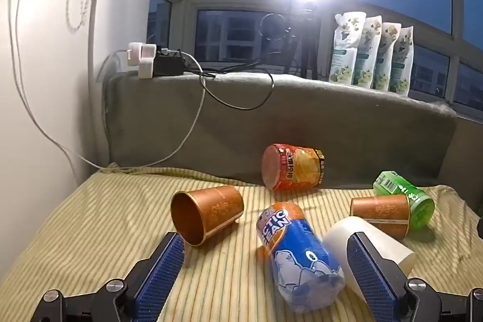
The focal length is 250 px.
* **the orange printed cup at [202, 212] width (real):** 5.8 centimeters
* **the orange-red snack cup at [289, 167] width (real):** 7.6 centimeters
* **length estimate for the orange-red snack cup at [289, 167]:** 11.6 centimeters
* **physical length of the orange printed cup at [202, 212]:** 10.1 centimeters
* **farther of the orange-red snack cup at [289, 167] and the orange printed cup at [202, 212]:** the orange-red snack cup
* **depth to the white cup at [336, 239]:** 25.6 centimeters
